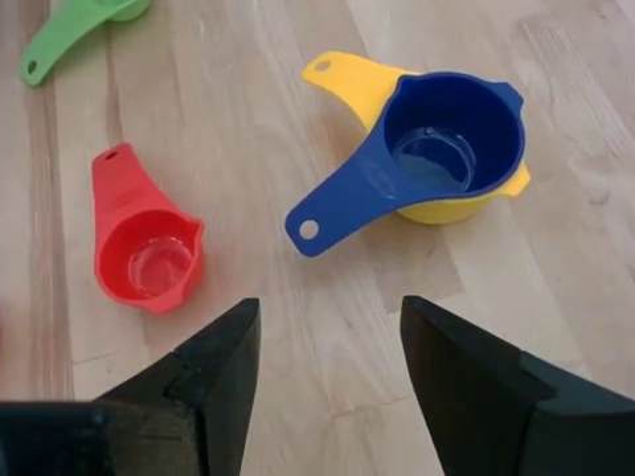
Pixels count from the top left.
The dark blue cup at (431, 146) and the surface at (222, 60): distance?
(A) 7.9 centimeters
(B) 16.4 centimeters
-> (B)
Which is the more faraway one, the surface at (222, 60) or the surface at (479, 288)?
(A) the surface at (479, 288)
(B) the surface at (222, 60)
-> (B)
Is the surface at (196, 290) nearer than 62 centimeters to the camera or not?
(A) Yes
(B) No
-> (A)
Which is the far one, the dark blue cup at (431, 146) or the surface at (72, 78)?
(A) the dark blue cup at (431, 146)
(B) the surface at (72, 78)
-> (B)
